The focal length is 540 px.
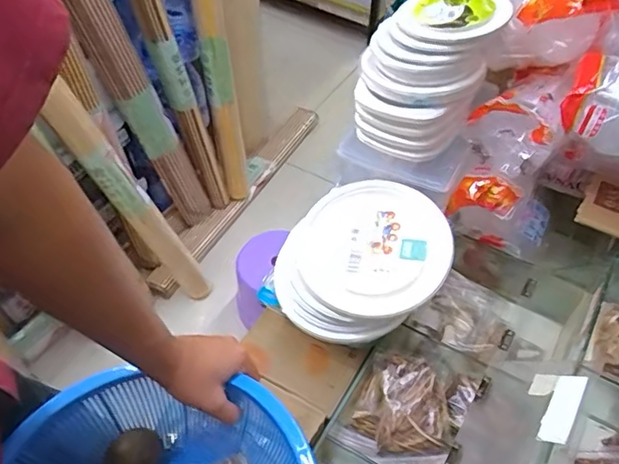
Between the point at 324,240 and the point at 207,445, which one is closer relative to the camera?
the point at 207,445

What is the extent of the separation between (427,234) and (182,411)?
1.290ft

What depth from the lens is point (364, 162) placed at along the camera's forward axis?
842 millimetres

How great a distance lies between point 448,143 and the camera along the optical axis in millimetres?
820

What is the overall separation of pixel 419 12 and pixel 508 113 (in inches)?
7.39

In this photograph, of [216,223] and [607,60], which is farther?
[216,223]

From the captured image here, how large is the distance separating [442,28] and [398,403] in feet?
1.673

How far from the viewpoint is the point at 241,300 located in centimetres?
141.9

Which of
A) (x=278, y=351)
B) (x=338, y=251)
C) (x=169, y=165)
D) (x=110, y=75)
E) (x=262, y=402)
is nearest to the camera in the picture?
(x=262, y=402)

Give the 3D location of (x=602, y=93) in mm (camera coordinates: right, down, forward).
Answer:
(367, -174, 657)

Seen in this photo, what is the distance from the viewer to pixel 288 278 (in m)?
0.786

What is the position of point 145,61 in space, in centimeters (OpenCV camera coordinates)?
(-39.6, -41.4, 140.0)

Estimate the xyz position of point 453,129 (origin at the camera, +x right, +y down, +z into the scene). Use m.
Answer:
(0.216, -0.153, 0.804)

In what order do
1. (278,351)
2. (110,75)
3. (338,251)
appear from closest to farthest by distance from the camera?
(338,251) < (278,351) < (110,75)

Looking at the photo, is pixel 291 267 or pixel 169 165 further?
pixel 169 165

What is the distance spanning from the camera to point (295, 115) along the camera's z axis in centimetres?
199.8

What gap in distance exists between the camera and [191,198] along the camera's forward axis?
1677 mm

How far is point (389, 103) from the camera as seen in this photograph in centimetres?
76.3

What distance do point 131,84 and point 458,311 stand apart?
0.950 meters

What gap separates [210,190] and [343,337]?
1052 millimetres

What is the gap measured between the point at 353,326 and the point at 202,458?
0.831 ft

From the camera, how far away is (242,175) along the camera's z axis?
1.770 metres

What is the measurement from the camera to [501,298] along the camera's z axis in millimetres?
912
